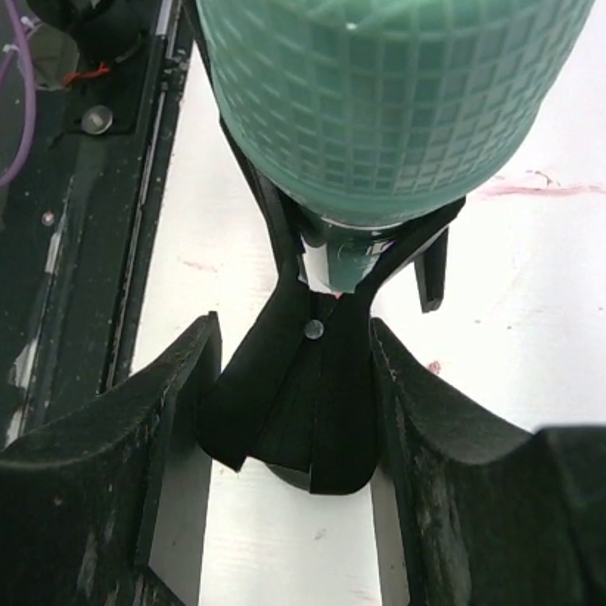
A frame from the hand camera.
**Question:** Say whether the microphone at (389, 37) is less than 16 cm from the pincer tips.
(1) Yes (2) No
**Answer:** (1) Yes

